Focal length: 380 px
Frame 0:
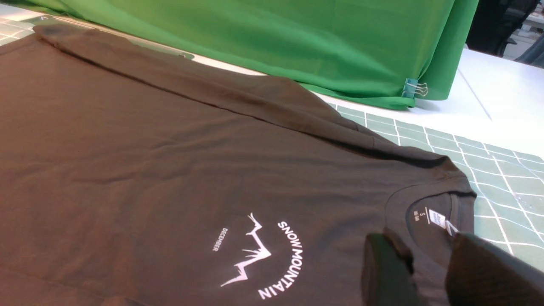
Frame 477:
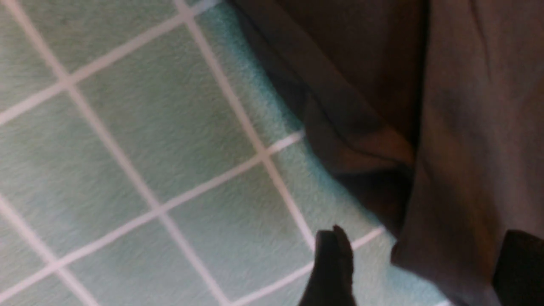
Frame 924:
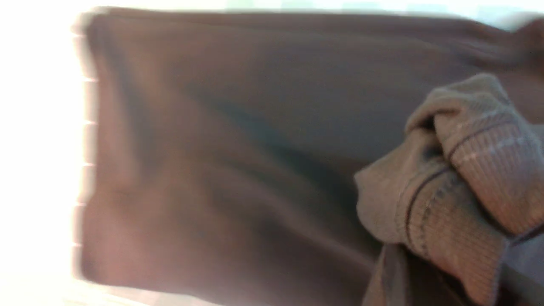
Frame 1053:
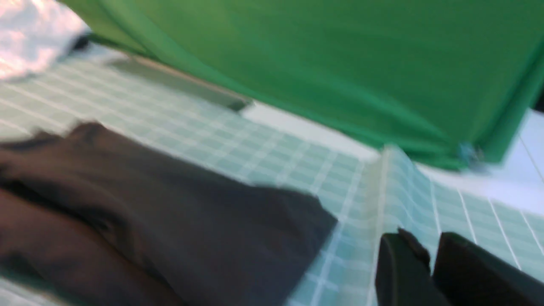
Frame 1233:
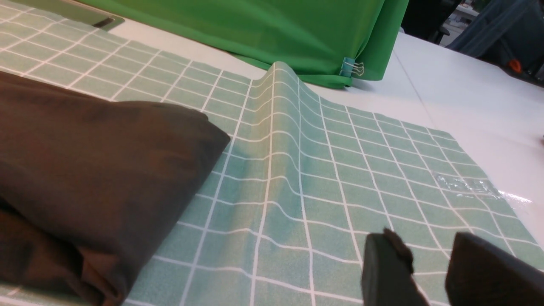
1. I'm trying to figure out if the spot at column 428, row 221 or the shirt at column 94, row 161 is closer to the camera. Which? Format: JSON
{"result": "shirt at column 94, row 161"}
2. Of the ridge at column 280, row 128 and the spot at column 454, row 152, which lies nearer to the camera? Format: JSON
{"result": "ridge at column 280, row 128"}
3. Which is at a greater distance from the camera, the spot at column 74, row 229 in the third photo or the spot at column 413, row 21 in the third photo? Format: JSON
{"result": "spot at column 74, row 229 in the third photo"}
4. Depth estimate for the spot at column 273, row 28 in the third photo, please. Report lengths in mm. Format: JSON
{"result_mm": 328}
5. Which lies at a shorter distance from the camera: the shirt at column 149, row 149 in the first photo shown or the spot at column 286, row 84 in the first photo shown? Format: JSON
{"result": "shirt at column 149, row 149 in the first photo shown"}
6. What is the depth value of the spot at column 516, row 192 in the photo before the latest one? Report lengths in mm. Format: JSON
{"result_mm": 690}
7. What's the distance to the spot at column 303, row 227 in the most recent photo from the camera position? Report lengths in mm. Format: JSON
{"result_mm": 367}
